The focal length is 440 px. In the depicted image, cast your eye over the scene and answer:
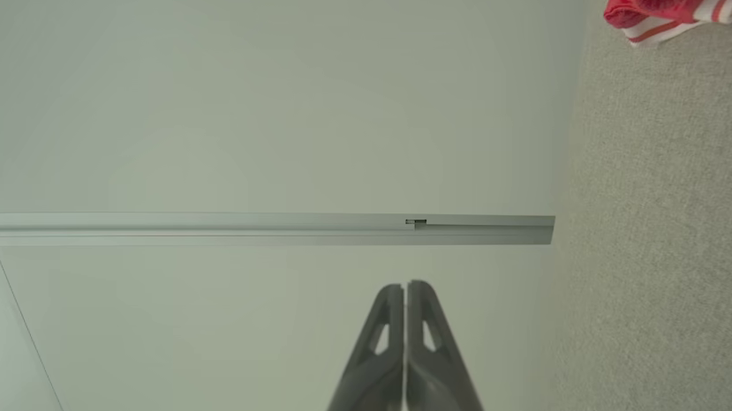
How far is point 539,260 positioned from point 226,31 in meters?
0.609

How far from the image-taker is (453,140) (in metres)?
0.684

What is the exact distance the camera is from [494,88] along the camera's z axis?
0.657 m

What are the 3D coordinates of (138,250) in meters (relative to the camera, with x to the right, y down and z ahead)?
(-0.400, 0.081, 0.786)

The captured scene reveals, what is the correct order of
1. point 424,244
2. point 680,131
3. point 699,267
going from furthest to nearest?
point 424,244, point 680,131, point 699,267

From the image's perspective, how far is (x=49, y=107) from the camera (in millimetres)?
719

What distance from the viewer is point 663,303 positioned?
0.206 metres

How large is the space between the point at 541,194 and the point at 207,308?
62.8cm

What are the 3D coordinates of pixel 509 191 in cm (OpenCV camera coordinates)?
(23.2, -2.2, 70.3)

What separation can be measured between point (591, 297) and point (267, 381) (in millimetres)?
725

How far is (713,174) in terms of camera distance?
0.179 meters

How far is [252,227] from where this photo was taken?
756 mm

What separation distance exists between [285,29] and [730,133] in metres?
0.594

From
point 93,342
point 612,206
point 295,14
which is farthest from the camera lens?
point 93,342

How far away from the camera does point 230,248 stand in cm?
77.4

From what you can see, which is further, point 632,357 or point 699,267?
point 632,357

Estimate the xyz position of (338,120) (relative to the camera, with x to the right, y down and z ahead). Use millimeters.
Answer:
(-43, -128, 689)

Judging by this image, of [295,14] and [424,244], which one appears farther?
[424,244]

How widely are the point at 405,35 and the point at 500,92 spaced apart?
0.160m

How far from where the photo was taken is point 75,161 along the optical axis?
74.2 centimetres

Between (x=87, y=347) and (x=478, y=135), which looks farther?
(x=87, y=347)

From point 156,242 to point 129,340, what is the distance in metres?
0.226

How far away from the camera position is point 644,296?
222mm
